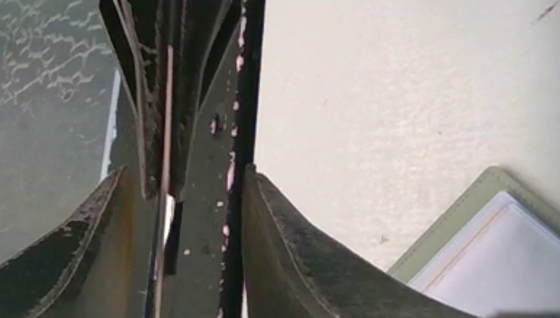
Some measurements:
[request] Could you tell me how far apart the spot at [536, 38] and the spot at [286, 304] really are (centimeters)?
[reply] 26.7 cm
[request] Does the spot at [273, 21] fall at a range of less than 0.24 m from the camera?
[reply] nope
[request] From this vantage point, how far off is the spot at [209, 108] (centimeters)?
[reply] 42.2 cm
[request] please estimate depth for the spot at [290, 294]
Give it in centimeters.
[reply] 8.4 cm
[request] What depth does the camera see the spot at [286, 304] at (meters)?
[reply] 0.083 m
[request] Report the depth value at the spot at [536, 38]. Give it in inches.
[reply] 12.2 in
